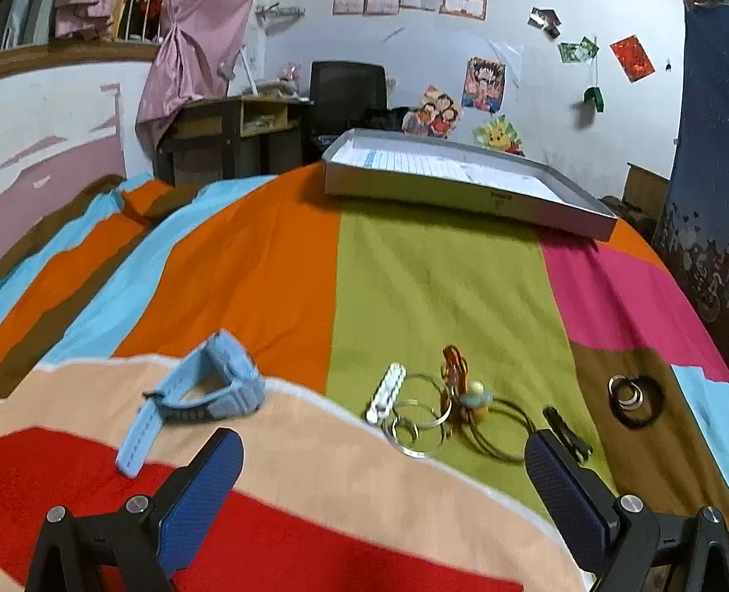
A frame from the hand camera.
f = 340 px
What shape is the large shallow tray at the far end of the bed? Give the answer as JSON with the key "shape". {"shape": "rectangular"}
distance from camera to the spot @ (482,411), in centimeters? The scene depth at the spot @ (482,411) is 22 centimeters.
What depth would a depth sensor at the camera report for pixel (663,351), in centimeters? Pixel (663,351) sits 25 centimeters from the camera.
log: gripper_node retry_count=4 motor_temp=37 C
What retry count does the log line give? 4 retries
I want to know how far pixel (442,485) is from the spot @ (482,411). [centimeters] The estimated distance from the spot @ (482,411) to pixel (442,485) is 7 centimeters.
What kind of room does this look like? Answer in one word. Bedroom
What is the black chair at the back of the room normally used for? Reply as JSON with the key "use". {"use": "sitting on"}
